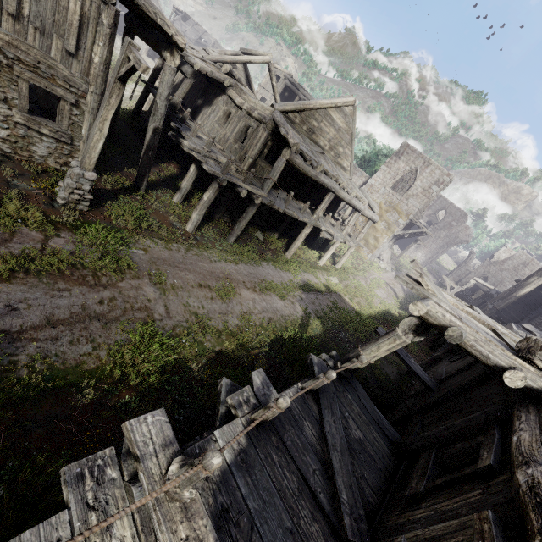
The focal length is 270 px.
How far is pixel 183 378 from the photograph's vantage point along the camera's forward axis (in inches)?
253

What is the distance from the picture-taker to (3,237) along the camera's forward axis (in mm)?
5957

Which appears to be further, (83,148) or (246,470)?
(83,148)

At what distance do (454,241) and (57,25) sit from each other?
174 feet

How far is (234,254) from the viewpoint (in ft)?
40.8

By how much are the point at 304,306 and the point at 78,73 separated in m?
11.6

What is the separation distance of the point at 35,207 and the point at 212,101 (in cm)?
1276

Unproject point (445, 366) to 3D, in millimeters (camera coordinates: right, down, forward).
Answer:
(7365, 4032, 11469)

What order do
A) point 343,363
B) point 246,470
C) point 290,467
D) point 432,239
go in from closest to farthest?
1. point 246,470
2. point 290,467
3. point 343,363
4. point 432,239

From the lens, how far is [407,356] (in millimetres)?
10016

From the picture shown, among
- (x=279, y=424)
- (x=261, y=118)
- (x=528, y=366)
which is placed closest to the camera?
(x=279, y=424)

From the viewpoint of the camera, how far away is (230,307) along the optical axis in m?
9.32

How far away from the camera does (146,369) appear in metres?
5.60

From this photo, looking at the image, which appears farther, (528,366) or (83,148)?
(83,148)

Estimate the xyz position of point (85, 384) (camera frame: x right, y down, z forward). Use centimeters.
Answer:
(-343, 209, 502)

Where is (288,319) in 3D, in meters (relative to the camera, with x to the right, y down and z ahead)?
(0.70, 1.96, 10.91)

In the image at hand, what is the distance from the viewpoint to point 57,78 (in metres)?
7.76

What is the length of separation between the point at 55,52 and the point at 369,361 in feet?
38.1

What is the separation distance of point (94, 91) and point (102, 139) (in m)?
2.14

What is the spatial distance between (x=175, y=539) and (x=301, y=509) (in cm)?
182

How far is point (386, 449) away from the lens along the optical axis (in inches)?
226

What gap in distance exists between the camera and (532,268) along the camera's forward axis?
132 ft

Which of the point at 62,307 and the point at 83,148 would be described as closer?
the point at 62,307
